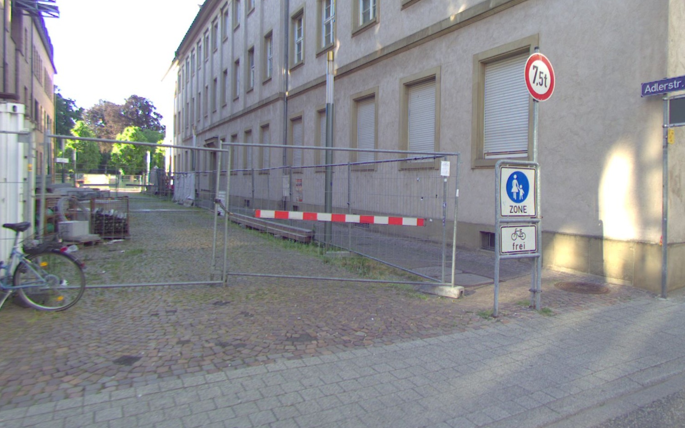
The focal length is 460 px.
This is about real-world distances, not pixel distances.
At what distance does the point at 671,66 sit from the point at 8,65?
29731 millimetres

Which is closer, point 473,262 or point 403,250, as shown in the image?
point 473,262

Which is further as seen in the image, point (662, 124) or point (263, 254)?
point (263, 254)

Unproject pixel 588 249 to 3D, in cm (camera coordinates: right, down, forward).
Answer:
(420, 58, 766)

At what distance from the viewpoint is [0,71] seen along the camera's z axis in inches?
898

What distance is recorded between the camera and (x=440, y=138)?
10716 mm

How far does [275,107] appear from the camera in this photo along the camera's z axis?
20.1 m

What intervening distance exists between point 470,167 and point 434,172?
119 cm

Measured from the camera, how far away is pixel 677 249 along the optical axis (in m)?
6.57

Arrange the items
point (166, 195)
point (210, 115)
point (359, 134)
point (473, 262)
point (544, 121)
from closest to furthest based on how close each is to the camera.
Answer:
point (544, 121), point (473, 262), point (359, 134), point (210, 115), point (166, 195)

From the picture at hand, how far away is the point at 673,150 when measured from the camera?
639cm

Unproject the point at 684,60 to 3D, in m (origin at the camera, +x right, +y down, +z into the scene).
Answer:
(5.05, -2.18, 6.44)

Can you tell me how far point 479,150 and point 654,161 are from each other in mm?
3595

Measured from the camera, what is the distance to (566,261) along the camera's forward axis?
25.8 feet

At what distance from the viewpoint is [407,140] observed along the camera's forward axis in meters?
12.1

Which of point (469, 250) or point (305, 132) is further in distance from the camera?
point (305, 132)

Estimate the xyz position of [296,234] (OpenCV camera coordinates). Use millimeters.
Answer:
(-1171, 492, 11778)

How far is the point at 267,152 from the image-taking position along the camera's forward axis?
21701 millimetres

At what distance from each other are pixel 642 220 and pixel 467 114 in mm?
4252

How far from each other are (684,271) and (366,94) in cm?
947

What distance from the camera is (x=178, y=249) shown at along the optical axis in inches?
378

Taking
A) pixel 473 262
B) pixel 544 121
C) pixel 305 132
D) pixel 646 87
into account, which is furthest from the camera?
pixel 305 132

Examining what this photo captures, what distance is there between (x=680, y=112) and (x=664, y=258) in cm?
199
